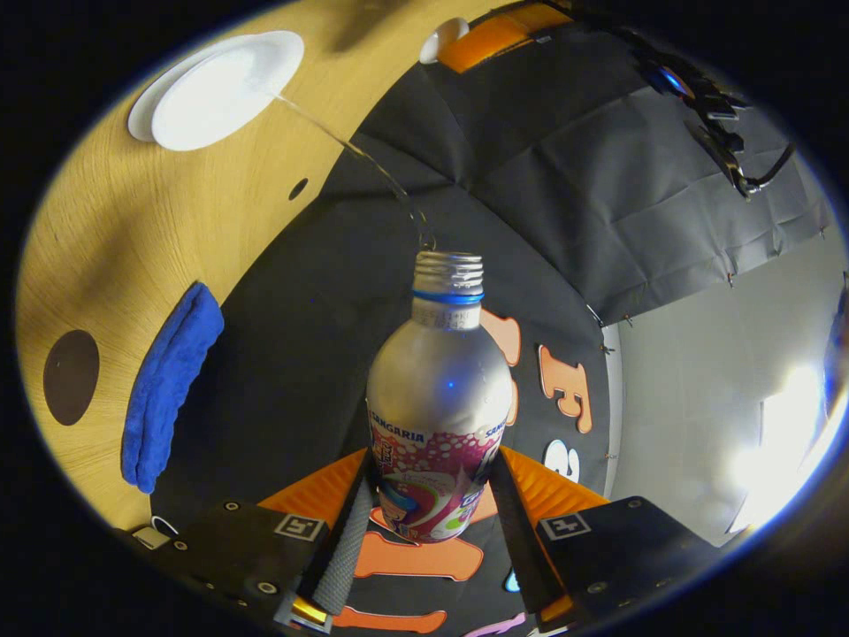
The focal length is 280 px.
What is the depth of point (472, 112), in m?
0.570
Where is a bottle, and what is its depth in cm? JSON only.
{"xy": [438, 387], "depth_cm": 8.9}
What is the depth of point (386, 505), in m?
0.123
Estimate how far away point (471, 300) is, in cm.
9.6
